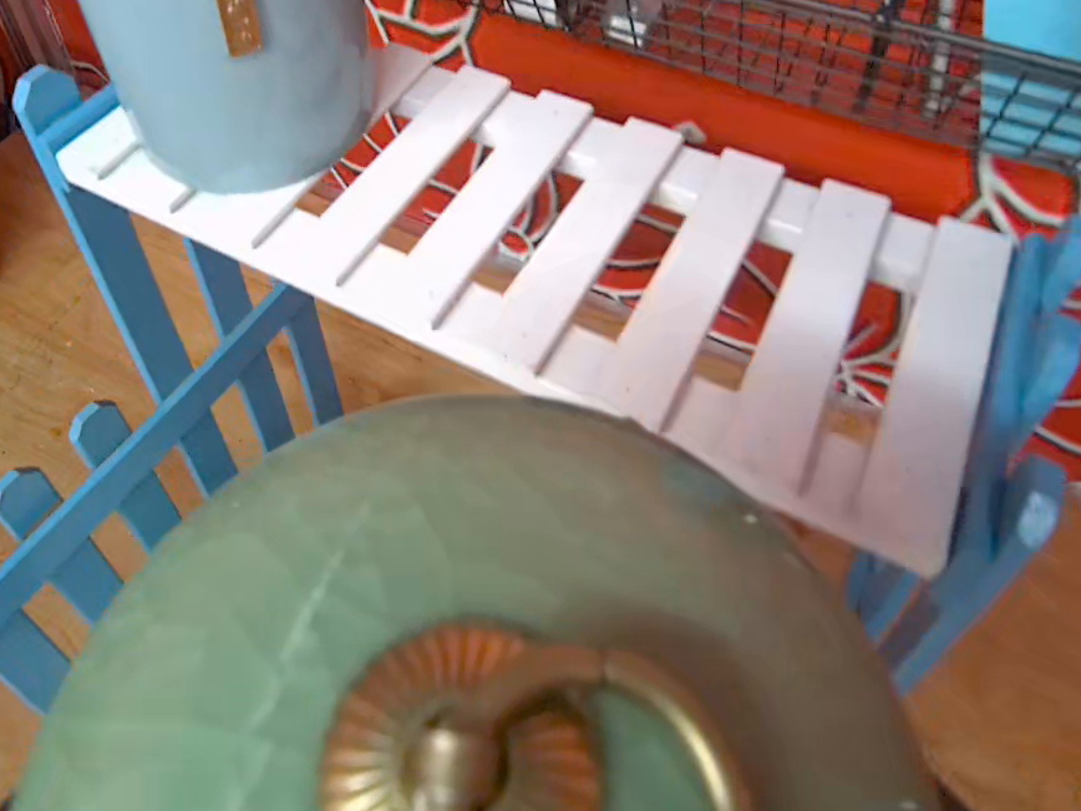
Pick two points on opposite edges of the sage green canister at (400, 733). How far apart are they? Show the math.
Physical size ≈ 7.5 cm
Endpoints: (41, 733), (909, 733)
Size in pixels = 909 − 41 = 868 px
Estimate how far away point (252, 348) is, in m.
0.41
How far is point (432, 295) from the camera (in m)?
0.23
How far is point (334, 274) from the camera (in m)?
0.24
